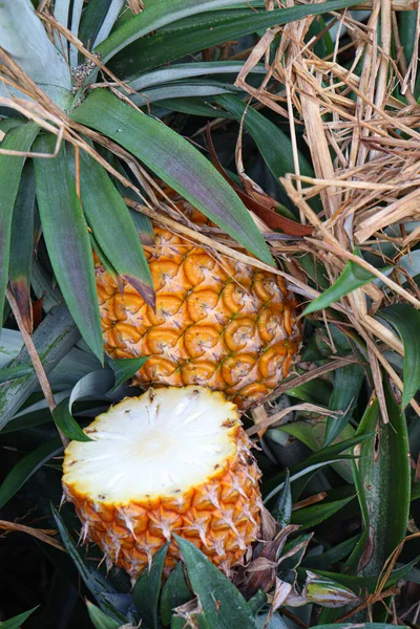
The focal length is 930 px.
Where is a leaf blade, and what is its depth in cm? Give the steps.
Location: (68, 242)
Endpoints: (43, 137), (100, 360)
Size in the image = √((100 - 43)² + (360 - 137)²) = 230 px
Actual size ≈ 12.6 cm
Distance = focal length × actual size / size in the image = 930 × 12.6 / 230 = 50.9 cm
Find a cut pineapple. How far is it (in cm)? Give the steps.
Location: (166, 478)
Endpoints: (63, 476), (256, 480)
Size in the image = √((256 - 63)² + (480 - 476)²) = 193 px
Actual size ≈ 11.3 cm
Distance = focal length × actual size / size in the image = 930 × 11.3 / 193 = 54.5 cm
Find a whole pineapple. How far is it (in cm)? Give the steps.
Location: (203, 321)
Endpoints: (98, 285), (295, 352)
Size in the image = √((295 - 98)² + (352 - 285)²) = 208 px
Actual size ≈ 13.2 cm
Distance = focal length × actual size / size in the image = 930 × 13.2 / 208 = 59.0 cm
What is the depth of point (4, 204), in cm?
50.5
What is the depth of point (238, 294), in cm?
59.1
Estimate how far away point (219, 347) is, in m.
0.593
